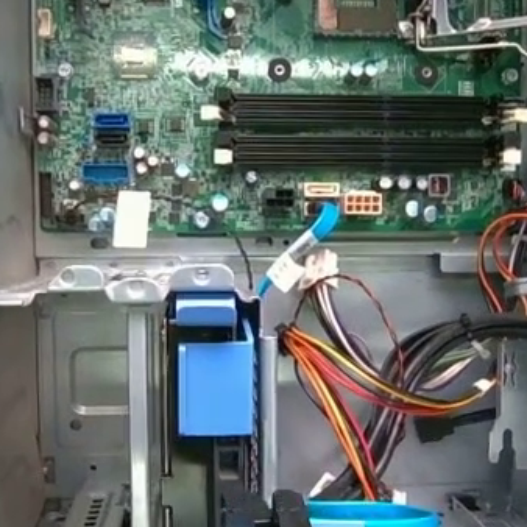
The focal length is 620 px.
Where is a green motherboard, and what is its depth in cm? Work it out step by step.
Location: (226, 69)
Edge pixels: (36, 64), (519, 64)
Size in the image = 519 − 36 = 483 px
Real size ≈ 24.4 cm
Depth = focal length × real size ÷ size in the image = 620 × 24.4 ÷ 483 = 31.3 cm
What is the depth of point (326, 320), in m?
0.302
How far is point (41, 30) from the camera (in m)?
0.296
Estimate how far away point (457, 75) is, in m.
0.313
